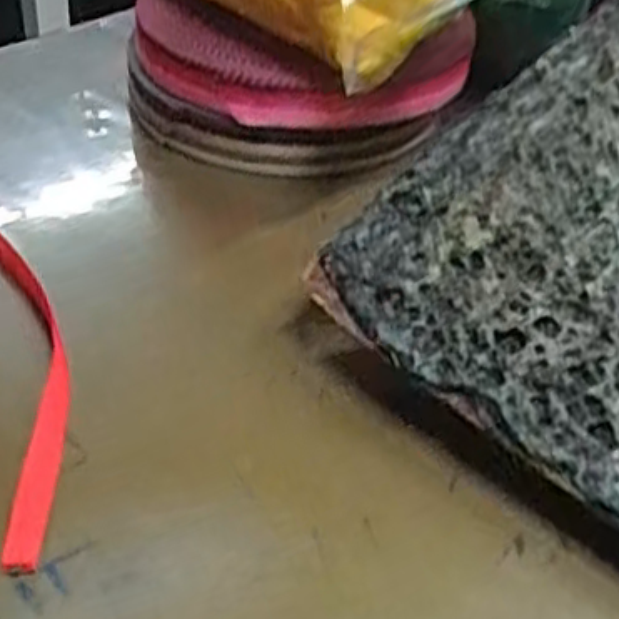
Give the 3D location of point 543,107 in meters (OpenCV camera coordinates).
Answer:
(0.110, -0.095, 0.510)

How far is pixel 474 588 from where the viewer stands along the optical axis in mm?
380

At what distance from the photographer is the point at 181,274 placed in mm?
517

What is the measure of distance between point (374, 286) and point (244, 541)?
5.09 inches

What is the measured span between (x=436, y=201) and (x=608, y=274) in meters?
0.08

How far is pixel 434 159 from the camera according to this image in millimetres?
497

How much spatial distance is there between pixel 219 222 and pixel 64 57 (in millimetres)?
229

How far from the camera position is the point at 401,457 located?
42.3cm

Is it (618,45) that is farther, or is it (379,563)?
(618,45)

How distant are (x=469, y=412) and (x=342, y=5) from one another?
21.7 cm

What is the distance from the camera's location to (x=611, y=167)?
0.48 metres

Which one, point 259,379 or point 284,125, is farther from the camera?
point 284,125

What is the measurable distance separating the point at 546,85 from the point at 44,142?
0.954 ft

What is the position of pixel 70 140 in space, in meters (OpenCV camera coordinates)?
(-0.147, -0.103, 0.624)

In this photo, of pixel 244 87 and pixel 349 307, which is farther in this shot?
pixel 244 87

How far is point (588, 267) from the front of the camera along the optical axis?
0.45 metres

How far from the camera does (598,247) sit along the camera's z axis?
17.82 inches

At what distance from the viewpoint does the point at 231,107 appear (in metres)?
0.57

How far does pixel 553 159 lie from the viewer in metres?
0.49

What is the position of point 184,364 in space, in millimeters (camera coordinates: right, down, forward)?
(-58, 25, 465)

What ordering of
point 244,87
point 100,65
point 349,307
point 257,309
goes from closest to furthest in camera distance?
point 349,307
point 257,309
point 244,87
point 100,65

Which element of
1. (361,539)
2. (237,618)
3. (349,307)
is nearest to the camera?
(237,618)

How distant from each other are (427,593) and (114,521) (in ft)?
0.40
